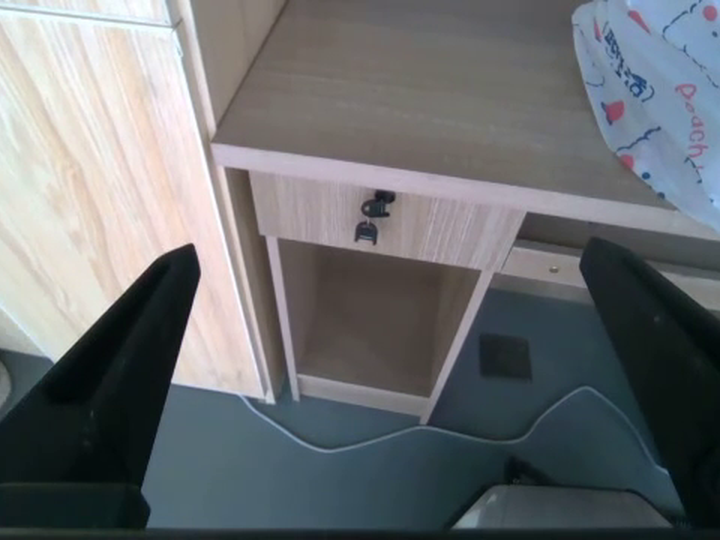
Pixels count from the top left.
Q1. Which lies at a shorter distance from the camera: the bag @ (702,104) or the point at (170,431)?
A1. the bag @ (702,104)

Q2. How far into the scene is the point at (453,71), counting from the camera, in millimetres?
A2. 578 millimetres

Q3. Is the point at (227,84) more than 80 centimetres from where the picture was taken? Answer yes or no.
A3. no

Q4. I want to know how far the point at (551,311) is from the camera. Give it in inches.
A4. 49.4 inches

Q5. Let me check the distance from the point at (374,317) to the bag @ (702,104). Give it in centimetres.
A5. 74.5 centimetres

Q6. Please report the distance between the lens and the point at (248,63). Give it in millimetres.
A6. 551 millimetres

